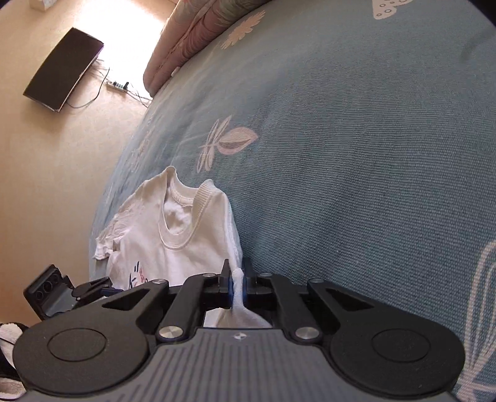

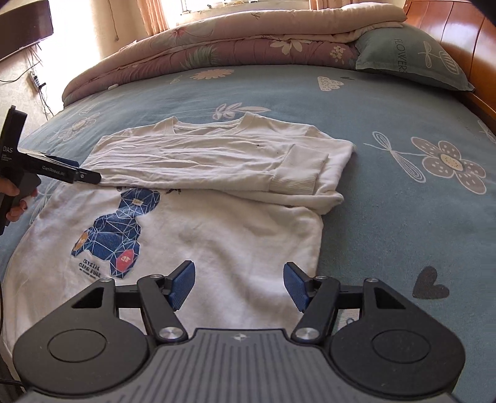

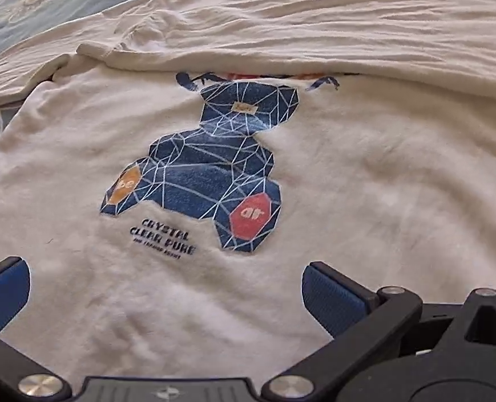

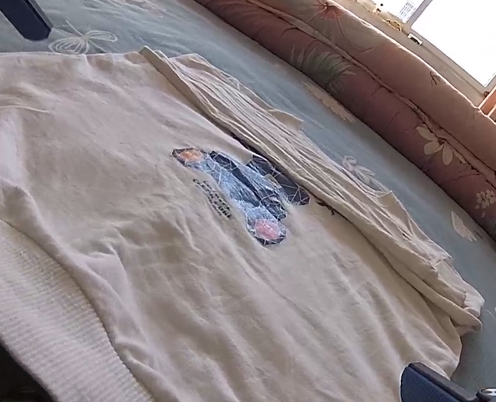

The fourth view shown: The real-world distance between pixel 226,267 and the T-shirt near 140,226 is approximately 0.052 m.
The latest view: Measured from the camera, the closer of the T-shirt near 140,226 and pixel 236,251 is the T-shirt near 140,226.
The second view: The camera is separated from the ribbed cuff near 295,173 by 0.233 m.
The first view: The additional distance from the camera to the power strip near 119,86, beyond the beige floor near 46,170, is 0.210 m.
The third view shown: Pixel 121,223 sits 0.220 m from the camera.
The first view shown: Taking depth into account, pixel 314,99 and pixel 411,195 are 0.111 m apart.
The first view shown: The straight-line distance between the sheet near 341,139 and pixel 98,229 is 1.069 m.
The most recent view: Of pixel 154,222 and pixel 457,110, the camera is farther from pixel 457,110.
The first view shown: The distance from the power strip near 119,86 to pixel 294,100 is 2.047 m.
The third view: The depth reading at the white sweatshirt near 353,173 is 0.209 m.
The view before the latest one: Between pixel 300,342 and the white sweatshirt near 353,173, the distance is 0.089 m.
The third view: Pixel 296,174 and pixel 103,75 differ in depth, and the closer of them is pixel 296,174.
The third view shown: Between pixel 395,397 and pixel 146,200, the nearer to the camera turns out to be pixel 395,397.
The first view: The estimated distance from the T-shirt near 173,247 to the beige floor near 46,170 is 1.927 m.
